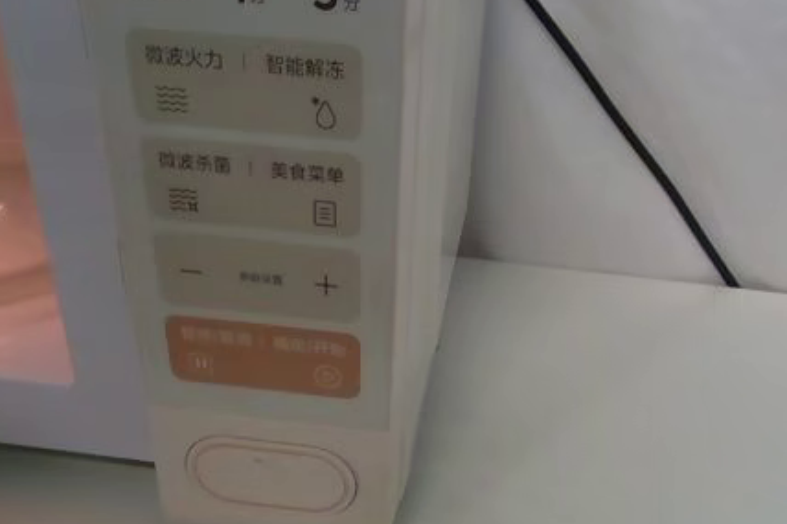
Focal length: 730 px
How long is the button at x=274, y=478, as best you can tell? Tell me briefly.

Approximately 5.6 cm.

